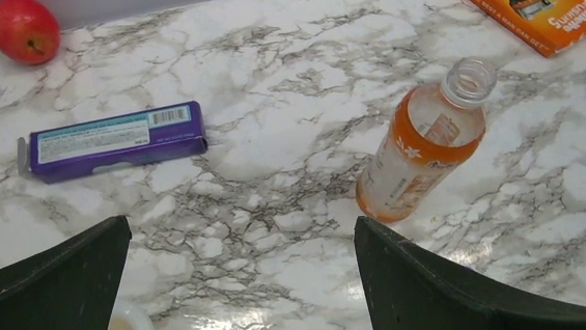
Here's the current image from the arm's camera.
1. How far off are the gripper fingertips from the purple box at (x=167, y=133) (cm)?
roughly 31.2 cm
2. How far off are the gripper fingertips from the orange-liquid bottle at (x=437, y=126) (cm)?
roughly 18.6 cm
